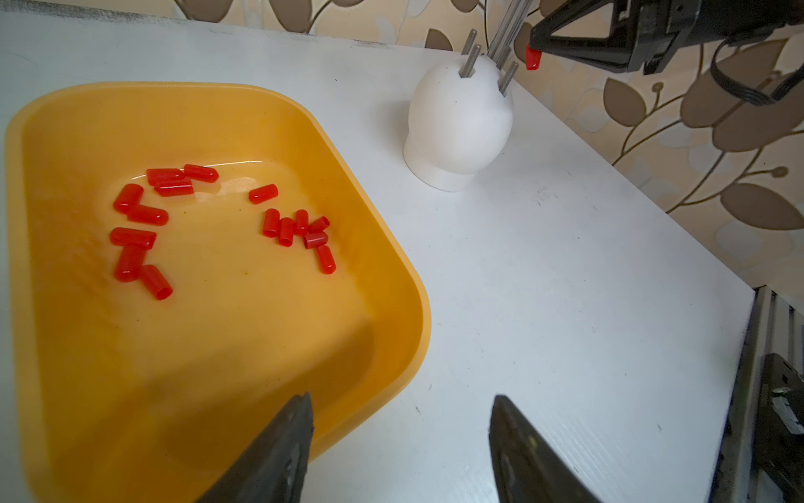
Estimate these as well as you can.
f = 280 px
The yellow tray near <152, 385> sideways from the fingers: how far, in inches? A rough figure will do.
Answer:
Estimate: 5in to the left.
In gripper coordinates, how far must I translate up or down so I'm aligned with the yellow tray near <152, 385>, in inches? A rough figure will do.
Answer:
Move 2in down.
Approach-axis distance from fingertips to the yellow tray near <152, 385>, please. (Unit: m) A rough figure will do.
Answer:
The yellow tray near <152, 385>: 0.04m.
